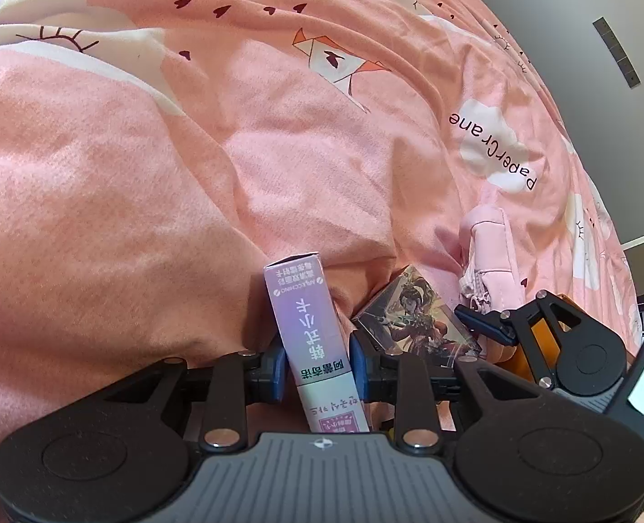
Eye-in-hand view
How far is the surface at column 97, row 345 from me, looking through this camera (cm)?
Approximately 7.0 centimeters
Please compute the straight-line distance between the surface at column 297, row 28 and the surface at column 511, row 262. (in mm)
Approximately 275 millimeters
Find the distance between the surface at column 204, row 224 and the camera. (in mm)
Approximately 111 millimeters
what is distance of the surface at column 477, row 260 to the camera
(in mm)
Approximately 236 millimeters
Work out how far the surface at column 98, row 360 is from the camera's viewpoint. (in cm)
Approximately 7.2 centimeters
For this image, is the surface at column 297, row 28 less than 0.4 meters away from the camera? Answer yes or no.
Yes
